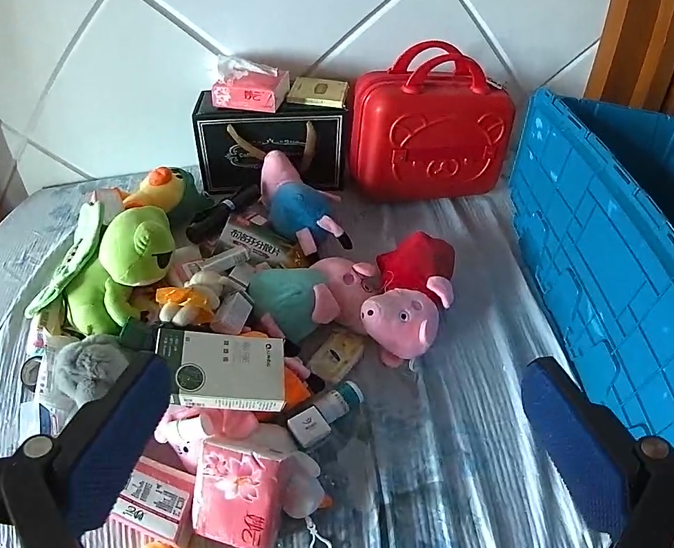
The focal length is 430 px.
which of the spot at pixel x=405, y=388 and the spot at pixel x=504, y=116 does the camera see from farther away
The spot at pixel x=504, y=116

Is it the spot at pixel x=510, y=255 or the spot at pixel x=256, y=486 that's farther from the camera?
The spot at pixel x=510, y=255

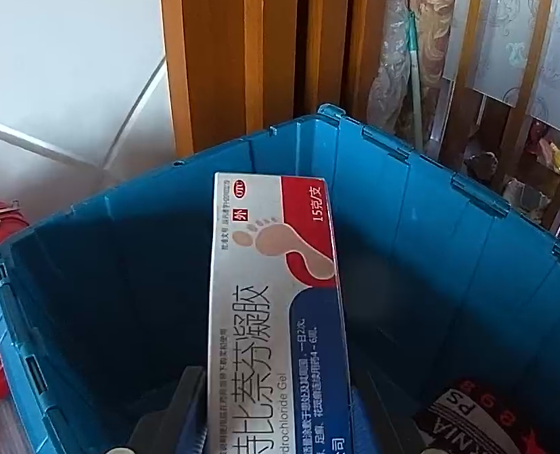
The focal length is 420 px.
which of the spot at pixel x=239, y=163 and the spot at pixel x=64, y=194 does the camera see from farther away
The spot at pixel x=64, y=194

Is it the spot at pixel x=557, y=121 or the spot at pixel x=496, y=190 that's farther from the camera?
The spot at pixel x=496, y=190

